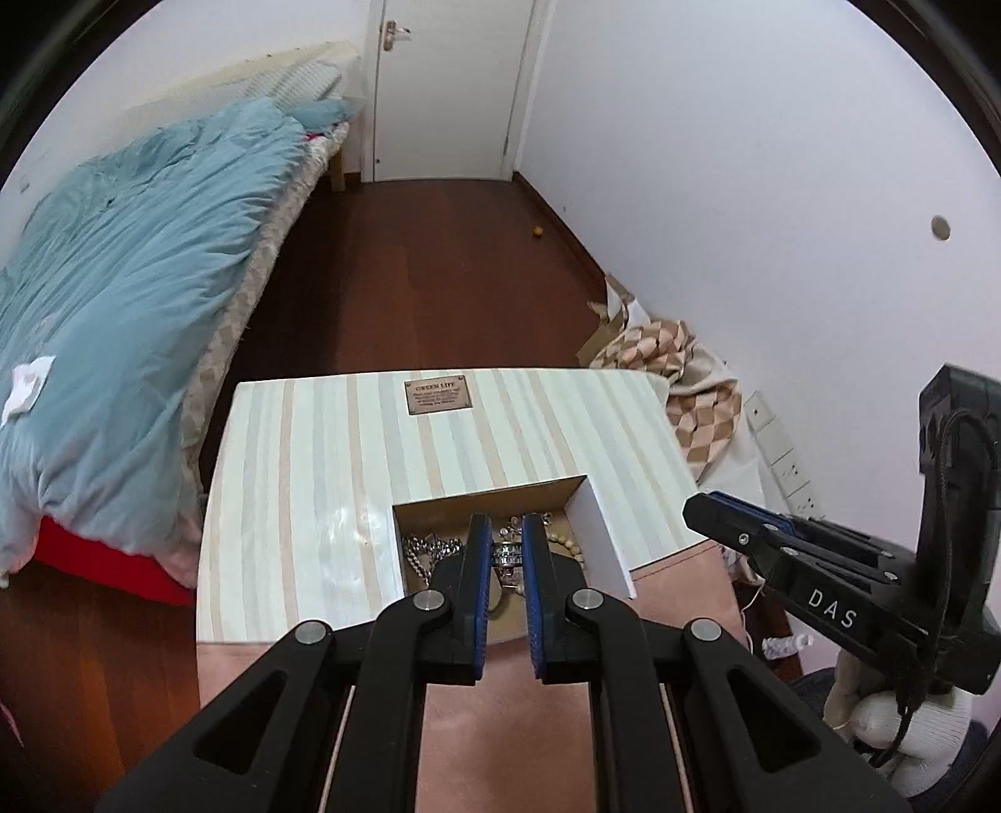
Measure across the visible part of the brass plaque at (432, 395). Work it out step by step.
Actual span ≈ 7.5 cm
Opposite edges: (406, 399), (468, 391)
Apparent span = √((468 - 406)² + (399 - 391)²) = 63 px
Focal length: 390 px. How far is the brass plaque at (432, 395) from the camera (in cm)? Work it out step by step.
Depth = focal length · actual span / apparent span = 390 · 7.5 / 63 = 46.4 cm
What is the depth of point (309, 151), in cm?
94.1
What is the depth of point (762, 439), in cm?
78.5
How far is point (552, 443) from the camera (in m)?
0.438
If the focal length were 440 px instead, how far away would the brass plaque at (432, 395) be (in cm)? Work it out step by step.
Depth = focal length · actual span / apparent span = 440 · 7.5 / 63 = 52.4 cm
